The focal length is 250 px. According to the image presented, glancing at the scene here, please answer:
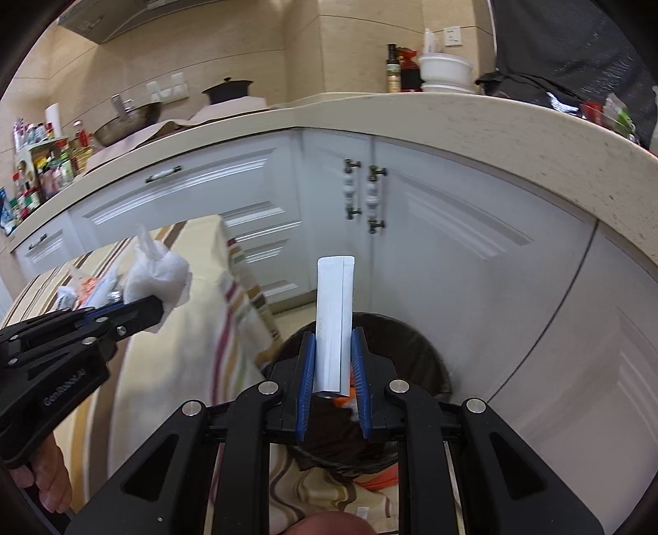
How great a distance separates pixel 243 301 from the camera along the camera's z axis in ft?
1.085

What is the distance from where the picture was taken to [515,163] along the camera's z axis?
141mm

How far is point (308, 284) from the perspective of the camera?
40.02 inches

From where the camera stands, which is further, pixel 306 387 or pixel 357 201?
pixel 357 201

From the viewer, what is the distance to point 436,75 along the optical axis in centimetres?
53.0

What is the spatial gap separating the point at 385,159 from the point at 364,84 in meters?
0.594

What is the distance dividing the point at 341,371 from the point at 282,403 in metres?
0.044

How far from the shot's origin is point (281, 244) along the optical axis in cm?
86.2

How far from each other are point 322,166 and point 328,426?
57.5cm

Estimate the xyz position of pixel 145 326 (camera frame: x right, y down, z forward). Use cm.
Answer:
(-10.9, 2.9, 11.5)

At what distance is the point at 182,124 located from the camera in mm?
535

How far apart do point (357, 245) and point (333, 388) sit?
0.460 metres

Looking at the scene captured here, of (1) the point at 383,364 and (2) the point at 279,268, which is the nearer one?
(1) the point at 383,364

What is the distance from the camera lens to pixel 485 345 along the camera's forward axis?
10.45 inches

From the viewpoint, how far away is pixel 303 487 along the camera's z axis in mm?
375

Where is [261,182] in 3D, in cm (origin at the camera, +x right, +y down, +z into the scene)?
(-21.5, -28.7, 70.8)

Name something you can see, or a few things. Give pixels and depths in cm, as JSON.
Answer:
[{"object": "tissue", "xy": [158, 276], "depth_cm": 12.5}, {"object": "flat white tube", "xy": [334, 317], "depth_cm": 13.1}]
